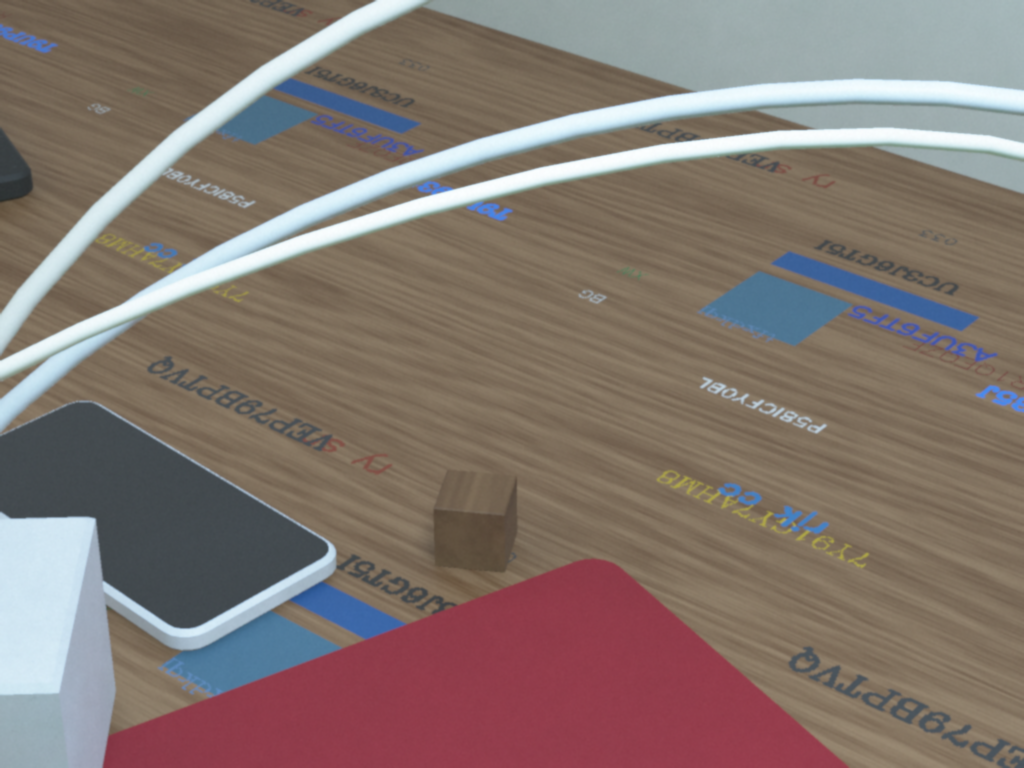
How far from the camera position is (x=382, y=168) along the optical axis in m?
1.031

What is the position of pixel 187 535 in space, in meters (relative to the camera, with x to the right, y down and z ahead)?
(-0.107, 0.050, 0.775)

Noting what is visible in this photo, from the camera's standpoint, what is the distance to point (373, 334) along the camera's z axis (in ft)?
2.970

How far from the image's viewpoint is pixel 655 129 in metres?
1.064

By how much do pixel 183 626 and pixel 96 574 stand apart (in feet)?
0.190

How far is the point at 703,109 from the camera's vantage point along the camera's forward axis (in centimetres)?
59.7

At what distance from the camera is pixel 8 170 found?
1004mm

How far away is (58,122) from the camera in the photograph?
107.4cm

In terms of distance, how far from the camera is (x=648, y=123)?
60.1 centimetres

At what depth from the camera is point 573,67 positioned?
1.124 metres

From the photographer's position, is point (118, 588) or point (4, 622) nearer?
point (4, 622)

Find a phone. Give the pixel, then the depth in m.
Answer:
(159, 525), 0.780 m

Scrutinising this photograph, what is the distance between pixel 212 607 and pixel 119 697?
0.143 ft

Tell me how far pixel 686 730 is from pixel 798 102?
0.205 meters

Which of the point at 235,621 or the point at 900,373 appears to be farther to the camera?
the point at 900,373

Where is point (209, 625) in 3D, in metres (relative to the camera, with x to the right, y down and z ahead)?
(-0.095, 0.076, 0.734)

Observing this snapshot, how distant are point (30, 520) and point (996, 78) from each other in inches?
19.47

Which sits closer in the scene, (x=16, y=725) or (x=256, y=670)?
(x=16, y=725)
